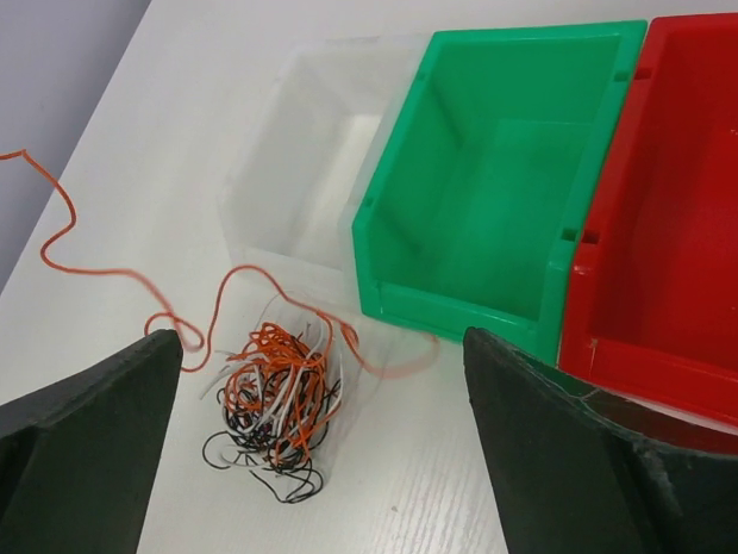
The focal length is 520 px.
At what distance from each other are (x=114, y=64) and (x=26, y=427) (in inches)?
30.96

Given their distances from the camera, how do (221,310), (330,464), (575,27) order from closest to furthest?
(575,27), (330,464), (221,310)

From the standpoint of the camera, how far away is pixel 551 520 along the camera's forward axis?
9.5 cm

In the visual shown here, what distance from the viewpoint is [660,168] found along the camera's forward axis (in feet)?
1.035

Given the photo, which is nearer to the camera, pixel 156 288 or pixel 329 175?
pixel 329 175

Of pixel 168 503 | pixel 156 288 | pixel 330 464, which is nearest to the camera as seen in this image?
pixel 330 464

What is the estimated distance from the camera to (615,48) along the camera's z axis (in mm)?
281

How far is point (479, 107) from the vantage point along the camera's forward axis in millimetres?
369

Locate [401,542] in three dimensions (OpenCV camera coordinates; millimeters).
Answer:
(18, 154, 300)

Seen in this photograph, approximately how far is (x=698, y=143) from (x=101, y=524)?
0.347 meters

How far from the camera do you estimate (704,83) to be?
0.281 m

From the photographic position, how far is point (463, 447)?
30.5 cm

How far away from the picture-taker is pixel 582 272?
0.780ft

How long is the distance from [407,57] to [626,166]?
16.4 centimetres

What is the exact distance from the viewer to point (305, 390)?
32.3 centimetres

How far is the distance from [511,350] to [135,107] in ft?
2.056

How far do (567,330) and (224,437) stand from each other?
0.256 metres

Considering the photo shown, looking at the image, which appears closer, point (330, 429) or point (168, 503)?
point (330, 429)

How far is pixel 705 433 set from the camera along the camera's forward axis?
0.267ft

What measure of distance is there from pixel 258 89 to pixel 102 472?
1.590ft

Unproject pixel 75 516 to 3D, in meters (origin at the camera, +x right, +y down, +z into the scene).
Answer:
(-0.050, 0.041, 0.083)

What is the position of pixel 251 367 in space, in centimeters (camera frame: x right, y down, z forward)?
(-7.6, 5.8, 32.5)

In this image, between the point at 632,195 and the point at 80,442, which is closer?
the point at 80,442
